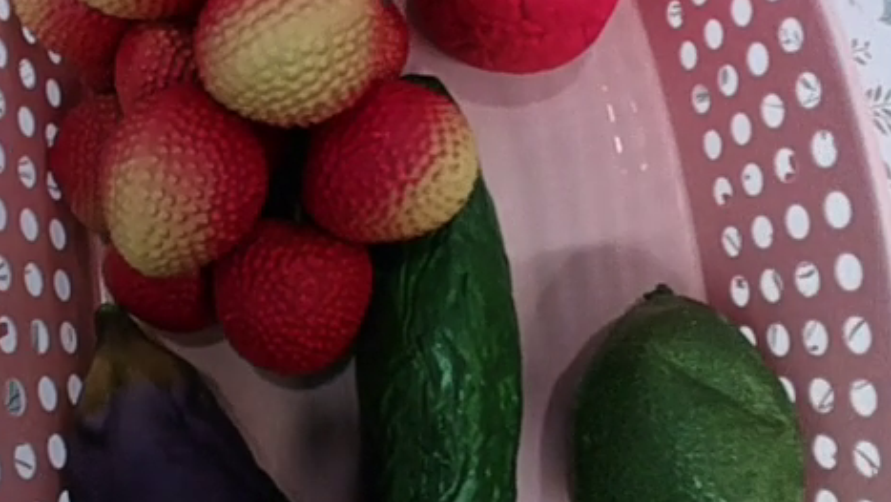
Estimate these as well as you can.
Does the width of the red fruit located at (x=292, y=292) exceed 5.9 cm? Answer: No.
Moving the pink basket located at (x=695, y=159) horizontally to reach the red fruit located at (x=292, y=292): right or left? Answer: Left.
